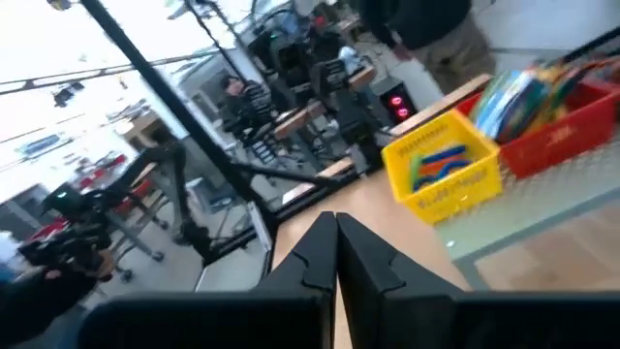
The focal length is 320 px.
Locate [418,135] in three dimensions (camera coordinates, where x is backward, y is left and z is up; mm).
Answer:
(-455, -160, 55)

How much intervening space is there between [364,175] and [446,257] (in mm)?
395

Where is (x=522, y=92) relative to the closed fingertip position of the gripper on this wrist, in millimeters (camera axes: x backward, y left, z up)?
(-203, -203, 99)

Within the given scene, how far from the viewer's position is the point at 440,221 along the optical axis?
0.36 metres

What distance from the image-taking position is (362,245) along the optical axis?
0.08 m

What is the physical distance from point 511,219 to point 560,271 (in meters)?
0.15

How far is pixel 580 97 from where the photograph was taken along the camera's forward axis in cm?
32.1

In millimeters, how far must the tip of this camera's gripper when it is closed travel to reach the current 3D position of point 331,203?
754

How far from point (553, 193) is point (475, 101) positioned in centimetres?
17.3

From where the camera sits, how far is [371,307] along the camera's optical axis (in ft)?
0.22

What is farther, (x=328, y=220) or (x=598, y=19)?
(x=598, y=19)

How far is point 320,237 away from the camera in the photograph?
8.4 cm

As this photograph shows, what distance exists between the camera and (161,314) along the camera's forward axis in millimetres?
35

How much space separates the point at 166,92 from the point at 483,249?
759 millimetres

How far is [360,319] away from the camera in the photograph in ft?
0.25

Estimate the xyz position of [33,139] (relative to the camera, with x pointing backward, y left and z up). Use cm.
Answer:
(-377.6, 333.1, 41.1)

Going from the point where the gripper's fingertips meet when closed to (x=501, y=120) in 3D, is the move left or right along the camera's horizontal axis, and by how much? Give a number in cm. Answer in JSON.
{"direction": "right", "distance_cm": 18.7}

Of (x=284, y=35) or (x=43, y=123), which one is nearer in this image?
(x=284, y=35)

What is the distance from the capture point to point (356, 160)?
2.948ft

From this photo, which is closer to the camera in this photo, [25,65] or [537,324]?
[537,324]

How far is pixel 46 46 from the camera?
344.2 centimetres

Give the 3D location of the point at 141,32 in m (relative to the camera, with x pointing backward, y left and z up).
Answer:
(-3.932, 2.099, 1.770)

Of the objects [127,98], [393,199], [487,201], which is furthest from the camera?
[127,98]

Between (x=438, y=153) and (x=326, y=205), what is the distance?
460mm

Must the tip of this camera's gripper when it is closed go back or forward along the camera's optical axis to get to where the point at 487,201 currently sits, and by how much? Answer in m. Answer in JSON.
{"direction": "forward", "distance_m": 0.236}

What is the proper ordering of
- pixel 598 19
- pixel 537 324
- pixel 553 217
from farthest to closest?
1. pixel 598 19
2. pixel 553 217
3. pixel 537 324

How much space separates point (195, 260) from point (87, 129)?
2.41 m
